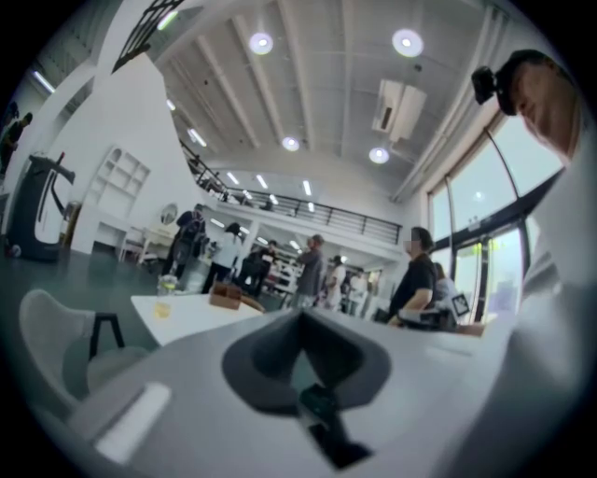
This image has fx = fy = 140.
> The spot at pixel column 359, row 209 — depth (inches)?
That's 182 in.
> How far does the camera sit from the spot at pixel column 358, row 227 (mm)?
Somewhere near 4500 mm.
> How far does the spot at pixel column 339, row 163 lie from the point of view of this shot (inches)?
The spot at pixel column 339, row 163 sits about 200 in away.
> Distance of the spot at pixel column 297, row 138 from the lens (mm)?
It's roughly 5221 mm from the lens.
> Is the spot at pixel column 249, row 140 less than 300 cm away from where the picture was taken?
No
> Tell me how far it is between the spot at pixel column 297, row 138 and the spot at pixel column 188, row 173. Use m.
Roughly 4.46 m.
